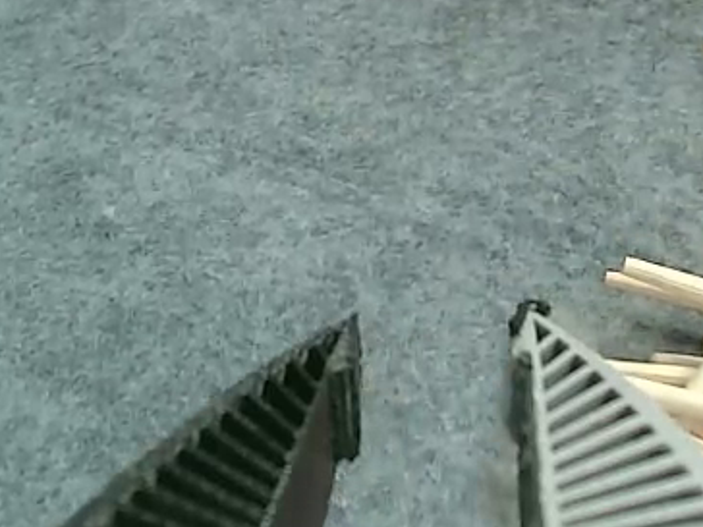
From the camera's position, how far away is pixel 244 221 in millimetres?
226

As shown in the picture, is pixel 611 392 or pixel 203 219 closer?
pixel 611 392

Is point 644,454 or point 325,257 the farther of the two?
point 325,257

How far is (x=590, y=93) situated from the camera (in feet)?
0.796

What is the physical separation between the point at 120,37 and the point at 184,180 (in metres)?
0.058

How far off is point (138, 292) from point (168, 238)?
16mm

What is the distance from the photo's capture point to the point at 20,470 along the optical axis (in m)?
0.200

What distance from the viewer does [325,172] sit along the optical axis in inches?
9.17

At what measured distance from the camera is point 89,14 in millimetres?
263

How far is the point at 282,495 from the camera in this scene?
103mm

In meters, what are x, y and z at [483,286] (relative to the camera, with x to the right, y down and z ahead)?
(0.033, 0.006, 0.219)

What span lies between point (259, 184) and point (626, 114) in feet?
0.336

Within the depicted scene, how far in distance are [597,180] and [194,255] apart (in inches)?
4.22

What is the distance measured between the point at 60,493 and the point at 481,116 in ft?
0.462

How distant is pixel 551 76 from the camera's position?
245mm

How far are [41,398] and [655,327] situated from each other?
145 millimetres

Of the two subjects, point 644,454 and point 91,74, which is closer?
point 644,454

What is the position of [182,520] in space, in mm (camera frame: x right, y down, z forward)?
(-18, 27, 94)

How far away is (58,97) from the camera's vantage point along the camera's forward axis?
24.8cm

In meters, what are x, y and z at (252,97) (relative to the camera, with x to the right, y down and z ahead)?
(-0.028, -0.047, 0.244)

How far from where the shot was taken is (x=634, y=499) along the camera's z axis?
0.089 m
